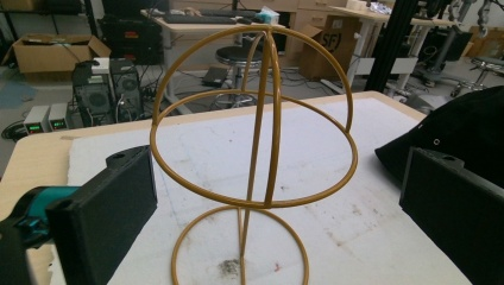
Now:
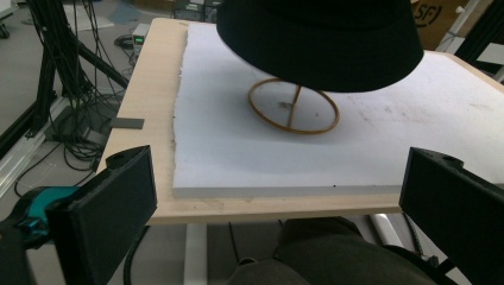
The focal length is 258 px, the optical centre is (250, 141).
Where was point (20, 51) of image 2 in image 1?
out of view
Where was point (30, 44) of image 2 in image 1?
out of view
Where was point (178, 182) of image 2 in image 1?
out of view
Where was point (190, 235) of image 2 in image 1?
out of view
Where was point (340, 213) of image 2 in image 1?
out of view
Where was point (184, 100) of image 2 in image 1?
out of view
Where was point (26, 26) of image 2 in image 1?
out of view
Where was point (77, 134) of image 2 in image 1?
out of view
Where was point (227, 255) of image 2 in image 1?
out of view
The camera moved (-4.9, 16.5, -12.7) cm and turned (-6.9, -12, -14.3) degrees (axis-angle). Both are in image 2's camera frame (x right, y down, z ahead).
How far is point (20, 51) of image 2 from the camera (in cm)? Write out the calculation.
Match in image 1: out of view, so can't triangulate
Depth ~ 154.5 cm
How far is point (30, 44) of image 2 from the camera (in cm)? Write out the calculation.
Match in image 1: out of view, so can't triangulate
Depth ~ 162.5 cm
